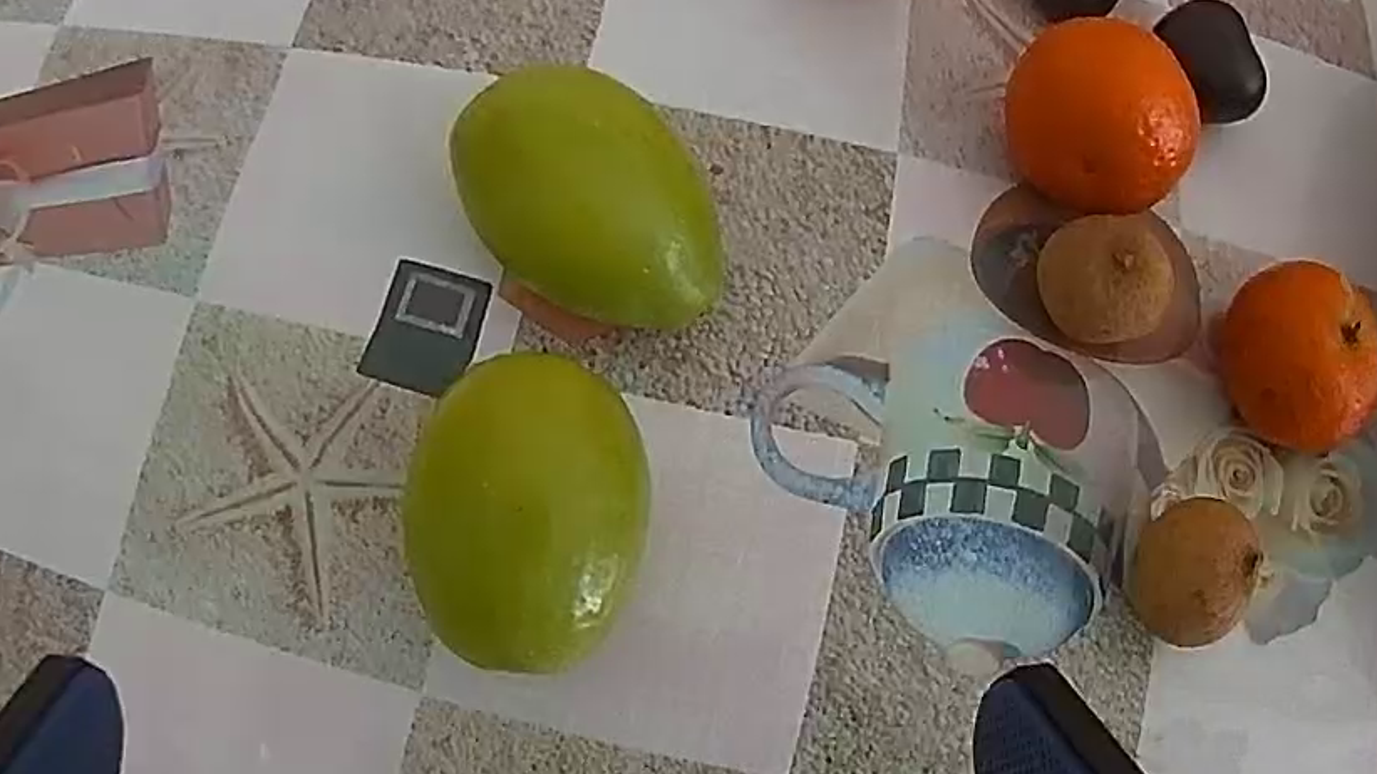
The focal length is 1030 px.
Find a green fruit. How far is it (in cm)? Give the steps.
Pixel: (525, 501)
Endpoints: (525, 354), (525, 670)
Size in pixels = 670 − 354 = 316 px
True size ≈ 4.9 cm
Distance = focal length × true size / size in pixels = 1030 × 4.9 / 316 = 16.0 cm
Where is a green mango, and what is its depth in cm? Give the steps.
Pixel: (572, 176)
Endpoints: (498, 82), (684, 324)
Size in pixels = √((684 − 498)² + (324 − 82)²) = 305 px
True size ≈ 5.3 cm
Distance = focal length × true size / size in pixels = 1030 × 5.3 / 305 = 17.9 cm
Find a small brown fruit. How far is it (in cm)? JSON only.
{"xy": [1195, 570], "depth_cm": 14.9}
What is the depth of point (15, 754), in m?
0.083
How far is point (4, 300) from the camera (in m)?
0.210
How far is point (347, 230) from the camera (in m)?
0.206
